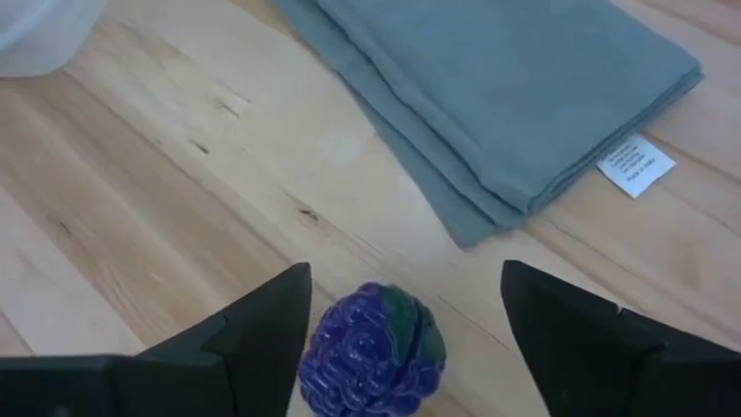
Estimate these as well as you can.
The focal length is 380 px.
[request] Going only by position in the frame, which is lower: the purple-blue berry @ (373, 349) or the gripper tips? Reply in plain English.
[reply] The purple-blue berry @ (373, 349) is lower in the frame.
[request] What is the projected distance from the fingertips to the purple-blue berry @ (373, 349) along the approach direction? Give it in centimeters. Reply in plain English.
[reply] The fingertips would draw even with the purple-blue berry @ (373, 349) after a forward move of 0.6 centimetres.
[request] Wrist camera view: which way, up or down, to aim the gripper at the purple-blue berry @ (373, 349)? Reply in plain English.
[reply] For pointing at the purple-blue berry @ (373, 349), the required shift in the wrist image is down.
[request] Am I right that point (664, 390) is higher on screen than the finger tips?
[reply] No.
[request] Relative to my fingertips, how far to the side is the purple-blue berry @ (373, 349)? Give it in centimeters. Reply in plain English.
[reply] Seen from the wrist camera, the purple-blue berry @ (373, 349) is offset from the fingertips by 1.0 centimetres to the left.
